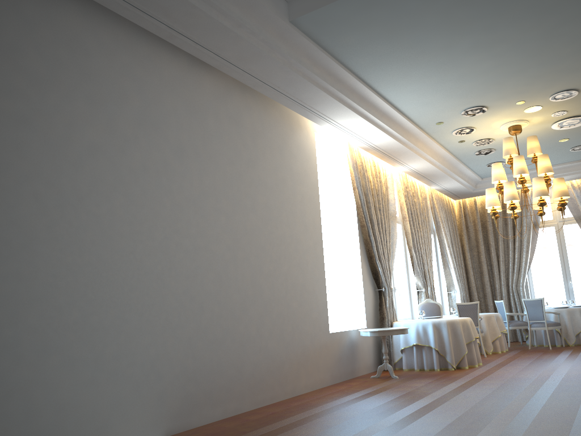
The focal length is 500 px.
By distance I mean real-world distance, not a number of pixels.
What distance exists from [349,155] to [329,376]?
395cm

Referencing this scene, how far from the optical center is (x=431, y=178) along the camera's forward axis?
39.4 feet

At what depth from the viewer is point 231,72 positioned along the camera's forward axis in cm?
620

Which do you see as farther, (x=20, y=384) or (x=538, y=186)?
(x=538, y=186)

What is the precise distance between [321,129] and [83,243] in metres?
5.15

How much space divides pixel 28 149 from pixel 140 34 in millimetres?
1983

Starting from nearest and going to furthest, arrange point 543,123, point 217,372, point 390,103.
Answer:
point 217,372 → point 390,103 → point 543,123

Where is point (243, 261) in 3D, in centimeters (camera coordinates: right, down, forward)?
(-59, 54, 630)

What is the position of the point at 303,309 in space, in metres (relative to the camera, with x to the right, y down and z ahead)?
(0.19, 1.33, 7.29)

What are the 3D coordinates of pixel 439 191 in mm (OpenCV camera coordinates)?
(3964, -717, 13391)

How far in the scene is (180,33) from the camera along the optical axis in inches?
209

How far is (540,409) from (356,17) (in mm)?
4580

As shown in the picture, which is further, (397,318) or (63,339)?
(397,318)

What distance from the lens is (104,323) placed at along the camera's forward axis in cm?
449

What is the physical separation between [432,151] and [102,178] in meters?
7.53

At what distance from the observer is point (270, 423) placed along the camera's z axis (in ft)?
17.0

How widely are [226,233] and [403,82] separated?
11.5 feet

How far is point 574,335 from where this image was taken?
11280 millimetres

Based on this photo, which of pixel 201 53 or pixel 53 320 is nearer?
pixel 53 320

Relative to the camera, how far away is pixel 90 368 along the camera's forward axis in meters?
4.31

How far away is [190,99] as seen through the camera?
19.4 ft

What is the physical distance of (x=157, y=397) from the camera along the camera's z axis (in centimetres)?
485

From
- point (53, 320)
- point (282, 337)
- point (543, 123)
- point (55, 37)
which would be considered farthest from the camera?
point (543, 123)
